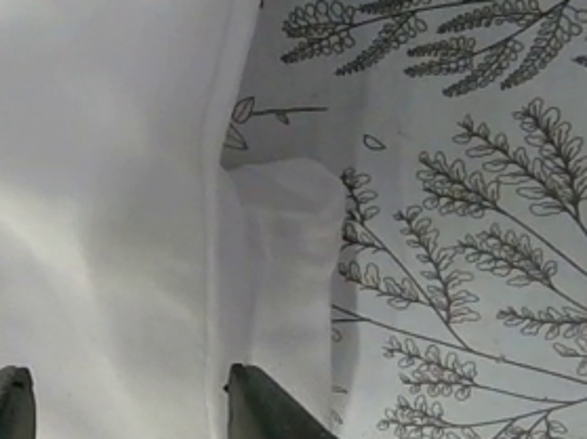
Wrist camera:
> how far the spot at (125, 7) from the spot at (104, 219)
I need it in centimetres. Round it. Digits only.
4
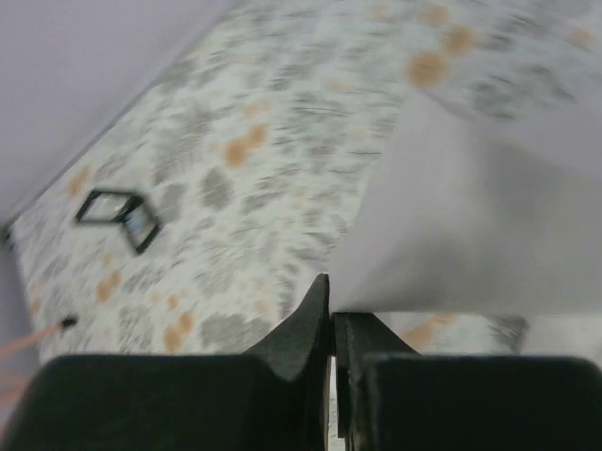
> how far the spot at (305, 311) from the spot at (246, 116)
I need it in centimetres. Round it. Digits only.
47
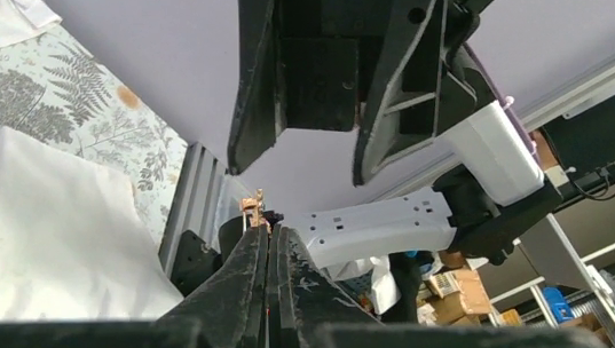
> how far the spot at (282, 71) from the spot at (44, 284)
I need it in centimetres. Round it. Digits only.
33
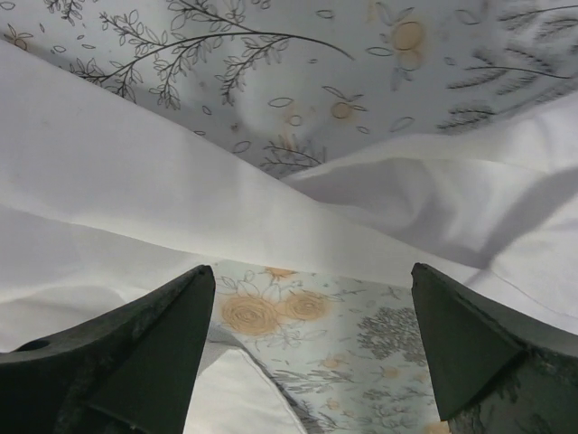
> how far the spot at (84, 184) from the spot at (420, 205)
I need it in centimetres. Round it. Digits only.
17
